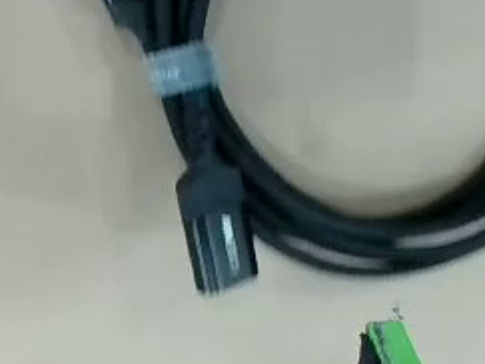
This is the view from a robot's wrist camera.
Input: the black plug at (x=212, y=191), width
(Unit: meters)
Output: Best guess: 0.017 meters.
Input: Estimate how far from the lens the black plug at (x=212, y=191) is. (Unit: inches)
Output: 7.2 inches, roughly.
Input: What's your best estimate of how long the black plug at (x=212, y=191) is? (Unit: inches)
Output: I'd put the black plug at (x=212, y=191) at 1.3 inches.
